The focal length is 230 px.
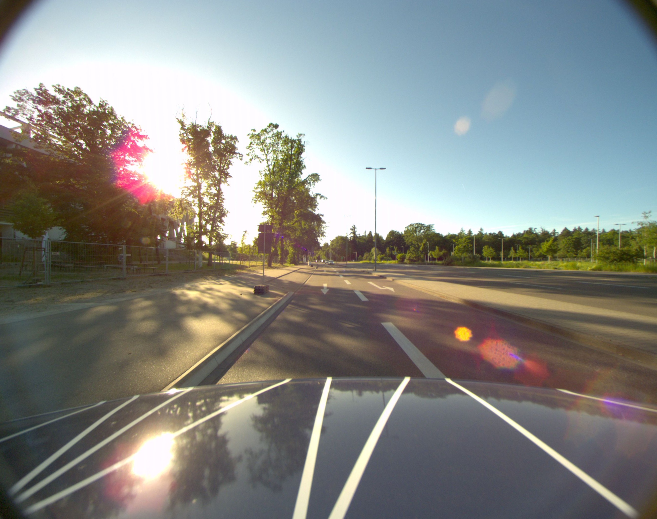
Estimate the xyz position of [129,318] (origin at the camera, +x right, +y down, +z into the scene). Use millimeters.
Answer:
(-5154, 1456, 5945)

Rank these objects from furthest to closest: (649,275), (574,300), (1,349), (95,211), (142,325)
(95,211), (649,275), (574,300), (142,325), (1,349)

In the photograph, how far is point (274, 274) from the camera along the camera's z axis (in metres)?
22.4

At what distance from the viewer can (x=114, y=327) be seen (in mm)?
5218

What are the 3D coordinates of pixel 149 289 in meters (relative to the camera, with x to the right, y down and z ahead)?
(-8.52, 1.27, 10.93)

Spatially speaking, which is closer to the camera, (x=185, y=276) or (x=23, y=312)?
(x=23, y=312)

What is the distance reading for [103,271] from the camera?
19444 mm

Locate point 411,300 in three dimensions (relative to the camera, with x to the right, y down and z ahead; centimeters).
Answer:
(319, 150, 905)

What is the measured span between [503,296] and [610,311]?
8.33 feet

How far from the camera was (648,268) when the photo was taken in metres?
18.4

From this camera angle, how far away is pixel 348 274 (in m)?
24.3

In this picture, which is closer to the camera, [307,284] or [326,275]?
[307,284]

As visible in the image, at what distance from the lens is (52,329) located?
16.3ft

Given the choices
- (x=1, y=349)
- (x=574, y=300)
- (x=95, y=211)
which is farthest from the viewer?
(x=95, y=211)

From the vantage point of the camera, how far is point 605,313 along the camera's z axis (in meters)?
6.19

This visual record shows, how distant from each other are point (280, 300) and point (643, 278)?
898 inches

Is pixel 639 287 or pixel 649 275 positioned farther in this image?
pixel 649 275

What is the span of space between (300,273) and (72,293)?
60.9 feet

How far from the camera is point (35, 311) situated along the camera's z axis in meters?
6.41

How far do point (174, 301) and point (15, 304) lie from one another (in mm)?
4175

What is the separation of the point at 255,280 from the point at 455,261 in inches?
1599

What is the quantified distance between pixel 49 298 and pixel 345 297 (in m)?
10.8

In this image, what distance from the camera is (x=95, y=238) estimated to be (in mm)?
26475
